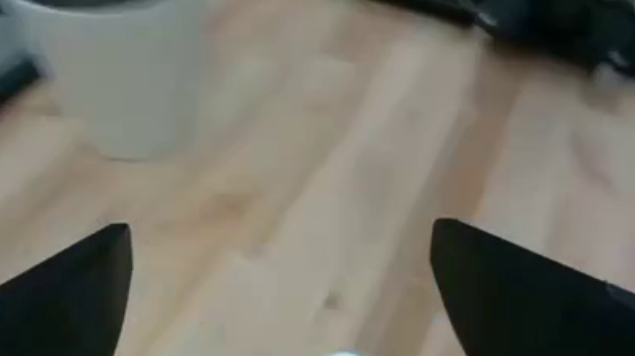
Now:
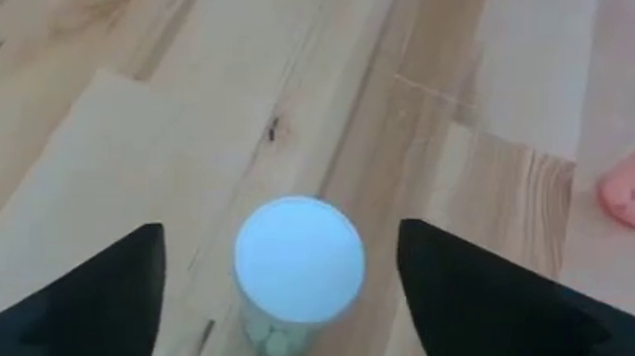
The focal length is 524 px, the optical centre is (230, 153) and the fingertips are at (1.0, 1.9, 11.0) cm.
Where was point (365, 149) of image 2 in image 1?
[385, 323]
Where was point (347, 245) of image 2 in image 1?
out of view
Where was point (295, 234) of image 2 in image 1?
out of view
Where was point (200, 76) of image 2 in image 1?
[289, 261]
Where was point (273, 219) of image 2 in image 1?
out of view
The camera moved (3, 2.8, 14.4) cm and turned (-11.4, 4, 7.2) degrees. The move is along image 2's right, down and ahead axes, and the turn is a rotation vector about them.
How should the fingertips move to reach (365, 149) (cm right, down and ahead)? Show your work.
Match in image 1: (385, 323)
Lens distortion: small
With the camera's turn undone = (385, 323) rotated by (11.4, -4, -7.2) degrees = (353, 195)
Shift in y = 195 - 149 = 46 px
Pixels from centre = 195 - 153 = 42 px
Depth = (focal length * move down - pixels from centre * move ahead) / shift = (524 * 2.8 - 42 * 14.4) / 46 = (1467.2 - 604.8) / 46 = 862.4 / 46 = 18.7 cm
Right of the camera = (x - centre x) * depth / focal length = (365 - 230) * 18.7 / 524 = 4.8 cm
Down from the camera = (y - centre y) * depth / focal length = (149 - 153) * 18.7 / 524 = -0.1 cm
Offset = (right, down, depth) - fingertips = (4.8, -0.1, 18.7) - (1.0, 1.9, 11.0) = (3.8, -2.0, 7.7) cm
If I closed now, would that point be between the fingertips? no
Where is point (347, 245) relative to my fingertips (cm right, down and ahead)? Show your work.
Match in image 1: out of view, so can't triangulate
Depth: about 10.7 cm
Right of the camera = (x - centre x) * depth / focal length = (347 - 230) * 10.7 / 524 = 2.4 cm
Down from the camera = (y - centre y) * depth / focal length = (245 - 153) * 10.7 / 524 = 1.9 cm
Offset = (right, down, depth) - fingertips = (2.4, 1.9, 10.7) - (1.0, 1.9, 11.0) = (1.4, 0.0, -0.3) cm
If I closed now, would that point be between the fingertips? yes
